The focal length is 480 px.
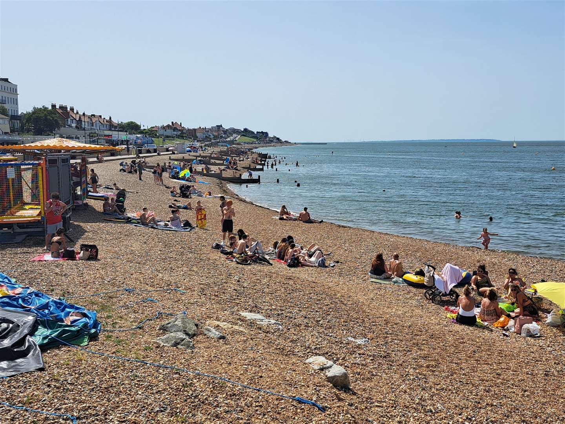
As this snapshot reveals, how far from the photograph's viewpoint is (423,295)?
12352 mm

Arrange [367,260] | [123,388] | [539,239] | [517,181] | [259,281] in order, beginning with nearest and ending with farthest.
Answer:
[123,388]
[259,281]
[367,260]
[539,239]
[517,181]

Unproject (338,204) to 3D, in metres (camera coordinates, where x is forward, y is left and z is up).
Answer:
(36.50, -4.29, 0.55)

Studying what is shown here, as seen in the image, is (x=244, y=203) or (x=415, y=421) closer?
(x=415, y=421)

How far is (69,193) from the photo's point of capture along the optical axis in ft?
50.3

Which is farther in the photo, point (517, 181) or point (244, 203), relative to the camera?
point (517, 181)

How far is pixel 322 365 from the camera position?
275 inches

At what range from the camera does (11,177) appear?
46.2ft

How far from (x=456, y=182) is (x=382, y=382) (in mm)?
55495

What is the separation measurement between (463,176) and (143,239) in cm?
6327

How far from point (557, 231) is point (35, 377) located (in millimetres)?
27567

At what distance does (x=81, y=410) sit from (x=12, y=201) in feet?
36.4

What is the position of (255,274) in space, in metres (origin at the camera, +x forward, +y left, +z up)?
(12.33, 0.69, -1.60)

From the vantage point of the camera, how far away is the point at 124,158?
176 ft

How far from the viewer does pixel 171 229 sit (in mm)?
17297

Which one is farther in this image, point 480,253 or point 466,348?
point 480,253

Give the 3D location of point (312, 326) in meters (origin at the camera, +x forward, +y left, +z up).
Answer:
(8.84, -0.55, -2.12)

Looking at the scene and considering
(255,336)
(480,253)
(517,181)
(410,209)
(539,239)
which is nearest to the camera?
(255,336)

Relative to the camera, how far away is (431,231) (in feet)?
83.5

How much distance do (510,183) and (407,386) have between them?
56856 millimetres

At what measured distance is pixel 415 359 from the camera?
7992 mm

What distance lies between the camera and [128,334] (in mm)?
7234

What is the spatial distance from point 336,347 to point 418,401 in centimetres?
178
